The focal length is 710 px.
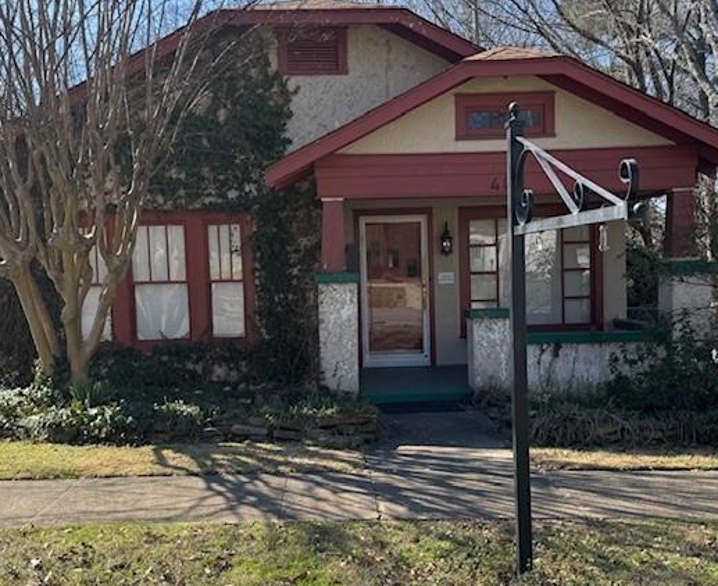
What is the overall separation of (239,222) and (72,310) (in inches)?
110

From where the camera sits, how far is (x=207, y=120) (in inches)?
405

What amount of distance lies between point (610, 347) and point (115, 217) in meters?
6.46

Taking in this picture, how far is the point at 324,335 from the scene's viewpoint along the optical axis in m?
8.92

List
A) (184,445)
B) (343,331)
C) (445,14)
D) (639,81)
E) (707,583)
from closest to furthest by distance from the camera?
(707,583)
(184,445)
(343,331)
(639,81)
(445,14)

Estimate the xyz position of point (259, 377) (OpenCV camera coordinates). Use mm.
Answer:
(-1435, 1201, 10225)

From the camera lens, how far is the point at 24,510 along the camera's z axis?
5394 millimetres

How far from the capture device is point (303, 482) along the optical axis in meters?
6.07

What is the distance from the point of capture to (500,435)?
790 centimetres

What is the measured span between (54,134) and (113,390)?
308 centimetres

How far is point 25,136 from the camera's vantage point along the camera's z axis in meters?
8.52

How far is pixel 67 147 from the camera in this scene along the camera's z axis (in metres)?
8.07

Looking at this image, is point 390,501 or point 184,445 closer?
point 390,501

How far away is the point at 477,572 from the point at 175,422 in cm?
446

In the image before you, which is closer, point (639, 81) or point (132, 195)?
point (132, 195)

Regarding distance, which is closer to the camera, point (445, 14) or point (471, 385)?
point (471, 385)

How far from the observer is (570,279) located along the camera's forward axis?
1140 cm

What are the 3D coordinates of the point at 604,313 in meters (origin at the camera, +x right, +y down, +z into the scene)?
(3.82, 0.31, 11.29)

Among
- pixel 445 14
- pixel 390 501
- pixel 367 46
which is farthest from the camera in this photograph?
pixel 445 14

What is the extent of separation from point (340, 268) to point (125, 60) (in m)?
3.55

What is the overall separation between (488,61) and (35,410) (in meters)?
6.78

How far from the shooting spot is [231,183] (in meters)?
10.3

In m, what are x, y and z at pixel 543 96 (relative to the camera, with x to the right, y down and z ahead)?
(2.36, -2.52, 9.15)
